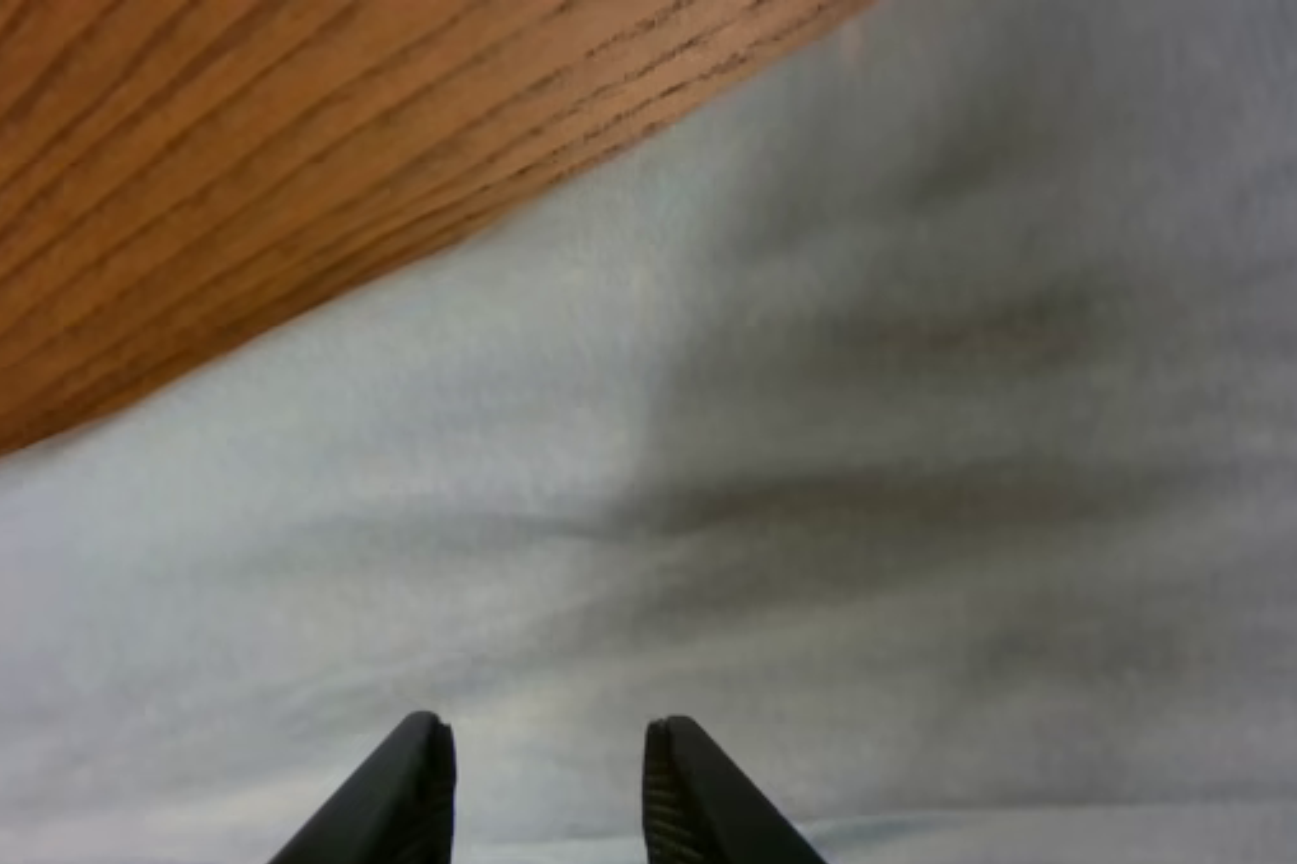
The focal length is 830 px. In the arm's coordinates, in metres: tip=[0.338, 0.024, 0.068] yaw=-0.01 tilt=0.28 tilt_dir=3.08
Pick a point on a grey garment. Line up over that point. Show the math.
Grey garment: pixel (839, 454)
Spot straight below the gripper: (654, 483)
Gap right in the image ≈ 0.033 m
Gap up in the image ≈ 0.010 m
Image right, in the arm's axes = (cos(yaw), sin(yaw)) = (cos(-0.01), sin(-0.01)) = (1.000, -0.010)
Image up, in the arm's axes = (-sin(yaw), cos(yaw)) = (0.010, 1.000)
Move = gap right * image right + gap up * image up = 0.033 * (1.000, -0.010) + 0.010 * (0.010, 1.000) = (0.033, 0.010) m
Target = tip + move = (0.338, 0.024) + (0.033, 0.010) = (0.371, 0.034) m
Length of the move = sqrt(0.033^2 + 0.010^2) = 0.034 m
Lined up before the move (within 0.02 m)? 0.034 >= 0.02, so no
